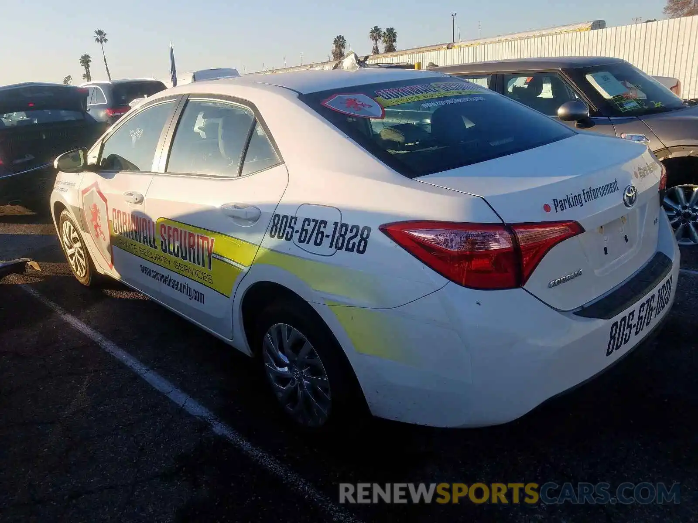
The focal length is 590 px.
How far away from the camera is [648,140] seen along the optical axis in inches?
195

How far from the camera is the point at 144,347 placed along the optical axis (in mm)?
4023

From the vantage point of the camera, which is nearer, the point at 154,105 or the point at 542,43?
the point at 154,105

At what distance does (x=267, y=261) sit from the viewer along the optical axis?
263 centimetres

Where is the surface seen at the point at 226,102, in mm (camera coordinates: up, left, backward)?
(868, 669, -3199)

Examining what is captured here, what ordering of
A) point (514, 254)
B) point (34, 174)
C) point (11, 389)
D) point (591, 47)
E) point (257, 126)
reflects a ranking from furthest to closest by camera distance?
1. point (591, 47)
2. point (34, 174)
3. point (11, 389)
4. point (257, 126)
5. point (514, 254)

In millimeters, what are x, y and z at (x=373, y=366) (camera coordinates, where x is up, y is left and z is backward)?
(-408, -94, -2287)

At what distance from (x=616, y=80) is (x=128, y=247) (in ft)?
14.9

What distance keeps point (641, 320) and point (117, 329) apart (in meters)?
3.50

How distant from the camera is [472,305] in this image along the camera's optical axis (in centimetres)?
201

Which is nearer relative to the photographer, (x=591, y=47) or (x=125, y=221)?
(x=125, y=221)

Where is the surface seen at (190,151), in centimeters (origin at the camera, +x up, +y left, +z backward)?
(64, 92, -340)

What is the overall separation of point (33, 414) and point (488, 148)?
2828 mm

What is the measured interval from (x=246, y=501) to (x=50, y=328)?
109 inches

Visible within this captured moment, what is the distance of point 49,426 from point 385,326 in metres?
2.09

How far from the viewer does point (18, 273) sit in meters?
5.56

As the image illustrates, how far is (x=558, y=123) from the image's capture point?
3270mm

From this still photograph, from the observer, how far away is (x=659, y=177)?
9.21 feet

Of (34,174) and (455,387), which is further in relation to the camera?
(34,174)

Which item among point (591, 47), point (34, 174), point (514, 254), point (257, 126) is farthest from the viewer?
point (591, 47)

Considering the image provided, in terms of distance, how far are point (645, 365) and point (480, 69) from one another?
3.82 m

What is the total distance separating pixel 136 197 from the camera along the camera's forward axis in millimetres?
3684

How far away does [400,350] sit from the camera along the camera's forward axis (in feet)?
7.14
